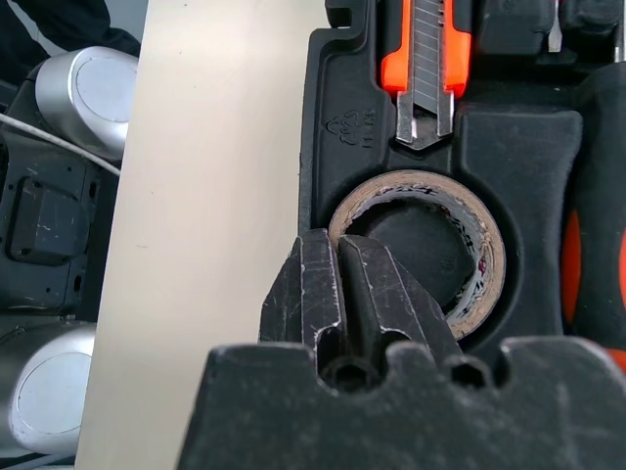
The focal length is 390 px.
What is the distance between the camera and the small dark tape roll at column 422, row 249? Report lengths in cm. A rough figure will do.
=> 11 cm
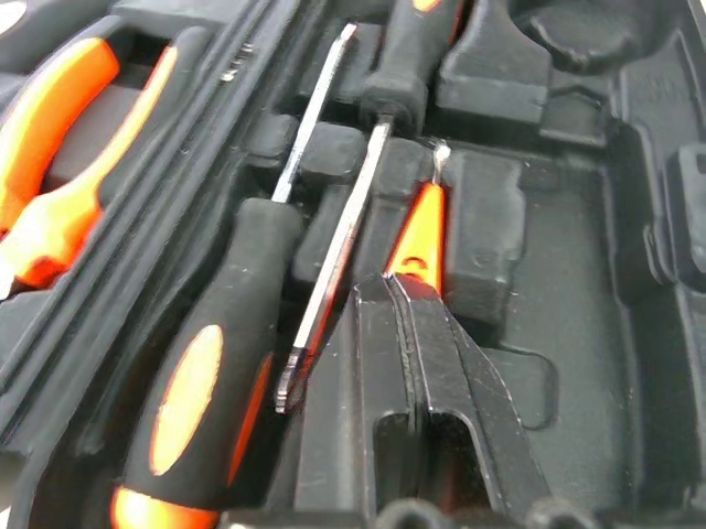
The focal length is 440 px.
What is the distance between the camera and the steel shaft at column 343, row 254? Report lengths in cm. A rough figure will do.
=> 11 cm
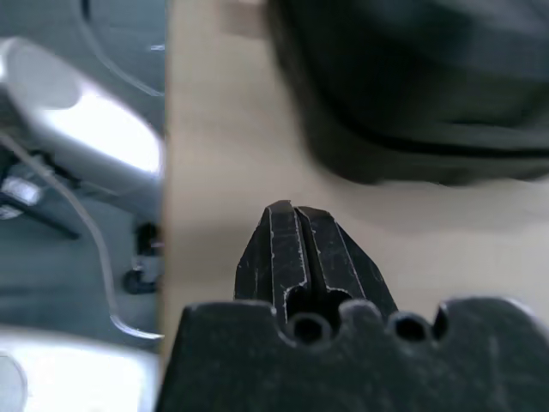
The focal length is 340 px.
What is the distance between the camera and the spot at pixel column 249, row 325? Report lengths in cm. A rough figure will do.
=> 6 cm
